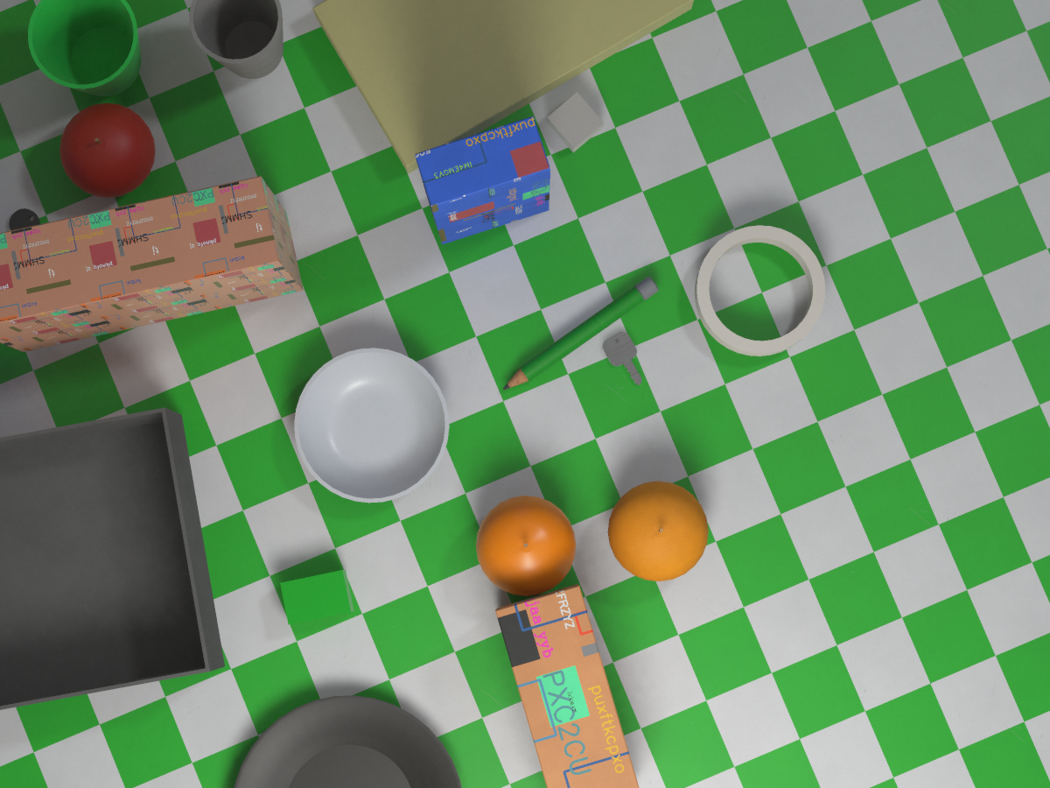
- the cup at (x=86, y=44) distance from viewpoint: 169 cm
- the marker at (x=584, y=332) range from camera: 166 cm
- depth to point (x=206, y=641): 159 cm
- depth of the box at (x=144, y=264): 152 cm
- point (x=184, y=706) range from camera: 165 cm
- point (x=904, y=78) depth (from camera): 169 cm
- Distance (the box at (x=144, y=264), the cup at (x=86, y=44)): 25 cm
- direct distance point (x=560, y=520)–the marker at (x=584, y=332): 15 cm
